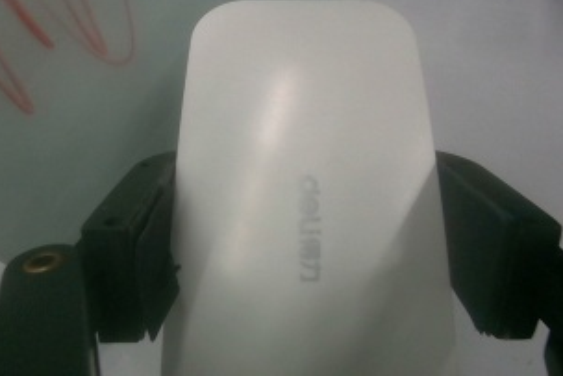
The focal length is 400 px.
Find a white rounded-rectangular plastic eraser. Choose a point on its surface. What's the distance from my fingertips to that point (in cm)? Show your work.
Where the fingertips would meet: at (297, 180), depth ≈ 11.4 cm
White rounded-rectangular plastic eraser: at (310, 239), depth ≈ 8.2 cm
Ahead = object depth − fingertip depth = 8.2 − 11.4 = -3.2 cm
Right of the fingertips ≈ 0.0 cm
Down from the fingertips ≈ 1.0 cm
Distance = √(ahead² + right² + down²) = √((-3.2)² + 0.0² + 1.0²) = 3.4 cm
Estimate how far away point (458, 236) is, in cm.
8.2
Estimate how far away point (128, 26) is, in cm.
12.8
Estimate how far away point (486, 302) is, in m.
0.07
